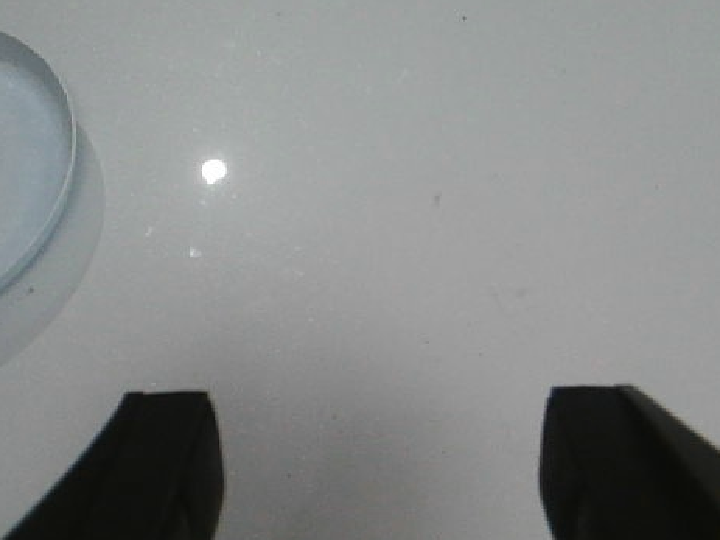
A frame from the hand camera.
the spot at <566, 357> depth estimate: 344 mm
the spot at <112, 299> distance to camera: 361 mm
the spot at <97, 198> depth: 384 mm
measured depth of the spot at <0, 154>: 396 mm
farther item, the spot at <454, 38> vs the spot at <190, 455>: the spot at <454, 38>
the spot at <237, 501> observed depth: 323 mm
